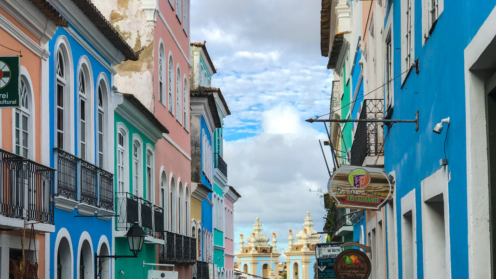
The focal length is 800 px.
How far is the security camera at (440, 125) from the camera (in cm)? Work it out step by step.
Edge pixels: (433, 132), (449, 117)
True span ≈ 20.6 cm
Apparent span = √((449 − 433)² + (132 − 117)²) = 22 px
Distance = focal length × true span / apparent span = 800 × 20.6 / 22 = 749.1 cm
